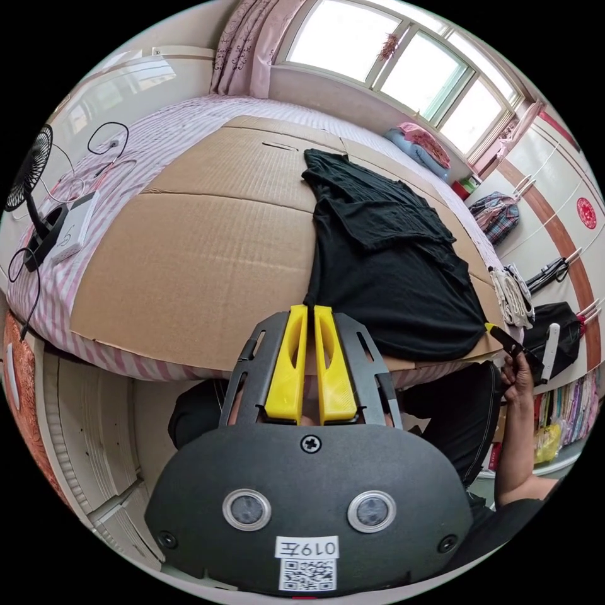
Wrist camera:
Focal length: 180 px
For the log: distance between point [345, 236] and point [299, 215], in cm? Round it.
12 cm
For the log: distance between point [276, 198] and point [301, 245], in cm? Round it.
16 cm
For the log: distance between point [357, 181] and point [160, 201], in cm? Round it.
64 cm
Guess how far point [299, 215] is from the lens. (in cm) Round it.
38 cm
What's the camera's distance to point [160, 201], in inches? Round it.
11 in
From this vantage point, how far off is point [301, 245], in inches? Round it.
14 in
